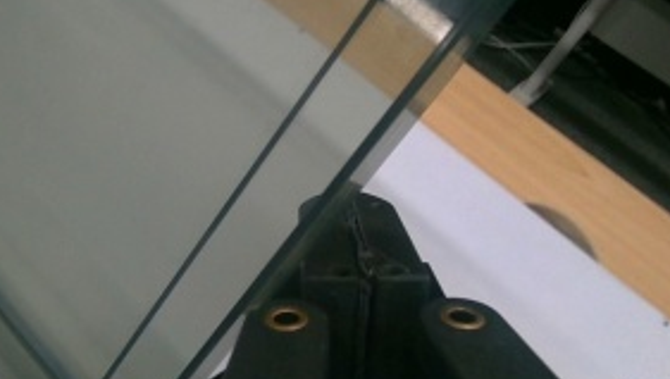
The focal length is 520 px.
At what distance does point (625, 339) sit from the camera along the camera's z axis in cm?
20.0

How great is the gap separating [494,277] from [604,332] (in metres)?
0.045

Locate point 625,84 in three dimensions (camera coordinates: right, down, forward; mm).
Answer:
(915, -331, 1712)

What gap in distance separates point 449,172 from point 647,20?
4.376 ft

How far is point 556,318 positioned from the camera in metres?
0.195

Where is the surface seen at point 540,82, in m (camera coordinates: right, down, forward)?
(0.562, -0.295, 1.480)

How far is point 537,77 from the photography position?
1.474 m

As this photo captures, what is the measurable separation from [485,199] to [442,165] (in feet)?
0.074

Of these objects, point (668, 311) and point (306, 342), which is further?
point (668, 311)

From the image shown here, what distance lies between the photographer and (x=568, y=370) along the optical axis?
18.2cm

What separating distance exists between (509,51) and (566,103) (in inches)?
9.54

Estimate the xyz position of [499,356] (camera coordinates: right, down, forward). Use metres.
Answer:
(0.020, 0.020, 0.064)

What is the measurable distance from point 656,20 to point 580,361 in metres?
1.363

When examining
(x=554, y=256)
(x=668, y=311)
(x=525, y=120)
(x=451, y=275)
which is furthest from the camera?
(x=525, y=120)

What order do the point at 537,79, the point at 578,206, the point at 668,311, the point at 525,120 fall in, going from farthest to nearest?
the point at 537,79 > the point at 525,120 > the point at 578,206 > the point at 668,311

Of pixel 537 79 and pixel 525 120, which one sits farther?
pixel 537 79

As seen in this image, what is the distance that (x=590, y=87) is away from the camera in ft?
5.534

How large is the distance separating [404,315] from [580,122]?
1.641m

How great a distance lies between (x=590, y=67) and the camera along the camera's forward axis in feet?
5.665

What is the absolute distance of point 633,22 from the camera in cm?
131.3

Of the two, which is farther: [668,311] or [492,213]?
[668,311]

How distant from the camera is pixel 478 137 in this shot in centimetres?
28.1

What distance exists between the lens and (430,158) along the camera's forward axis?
8.90 inches
